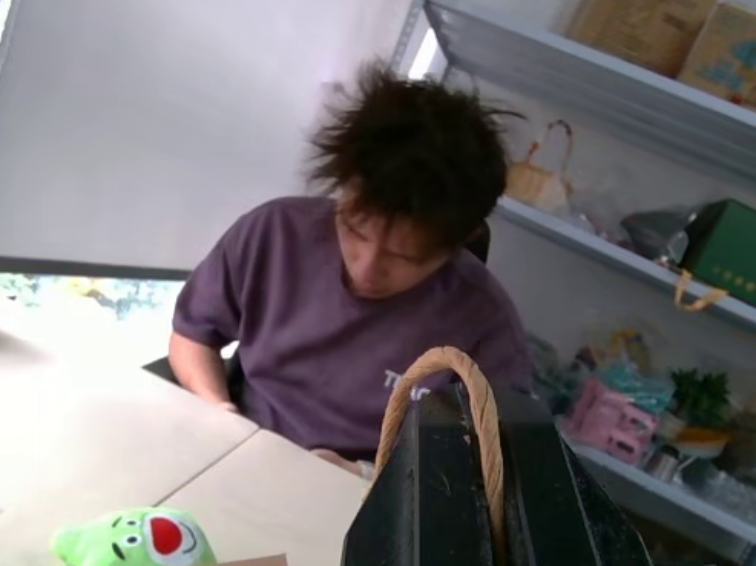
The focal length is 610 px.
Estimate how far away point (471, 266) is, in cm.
88.8
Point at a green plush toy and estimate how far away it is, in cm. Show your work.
Pixel: (141, 540)
Endpoints: (56, 552), (200, 533)
Size in pixels = sqrt((200 - 56)**2 + (552 - 533)**2) = 145 px
Physical size ~ 8.5 cm
Depth = focal length * physical size / size in pixels = 610 * 8.5 / 145 = 35.8 cm
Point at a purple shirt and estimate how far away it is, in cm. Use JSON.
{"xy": [322, 353], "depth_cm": 89.7}
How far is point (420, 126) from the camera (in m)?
0.662
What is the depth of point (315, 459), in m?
0.693
